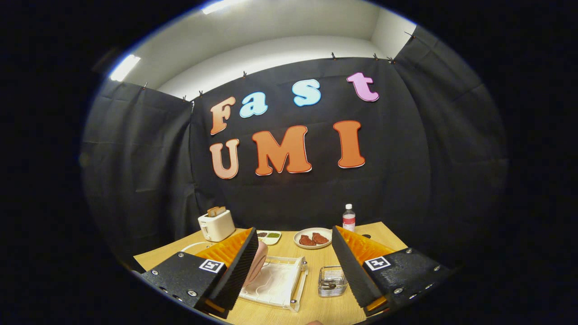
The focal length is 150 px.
Operator: Please compute the straight-line distance between the wooden table at 316,262 and the spot at 330,133.
1. 8.1 inches
2. 15.0 inches
3. 27.7 inches
Robot: 3.
Operator: How do the wooden table at 316,262 and the spot at 389,257 compare, which is closer to the camera?
1. the wooden table at 316,262
2. the spot at 389,257
Robot: 2.
Operator: I'd like the distance from the camera to the spot at 330,133.
1. 14.4 inches
2. 63.1 inches
3. 30.2 inches
4. 6.9 inches
Robot: 3.
Operator: Say how far the spot at 405,160 is from the spot at 316,273.
1. 30.2 inches
2. 20.2 inches
3. 13.4 inches
Robot: 1.
Operator: Camera distance of the spot at 405,160?
1. 16.2 inches
2. 65.4 inches
3. 25.8 inches
4. 41.0 inches
Robot: 3.
